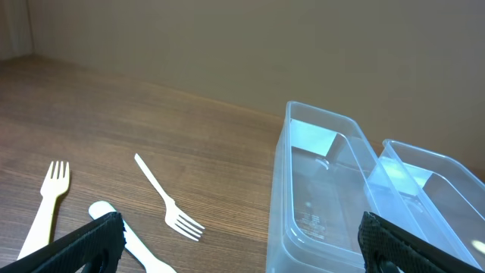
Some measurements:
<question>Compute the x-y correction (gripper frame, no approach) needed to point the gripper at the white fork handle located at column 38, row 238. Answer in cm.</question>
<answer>Left: 19.4 cm, then down: 11.5 cm.</answer>
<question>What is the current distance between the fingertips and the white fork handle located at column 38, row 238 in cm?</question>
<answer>24.4 cm.</answer>
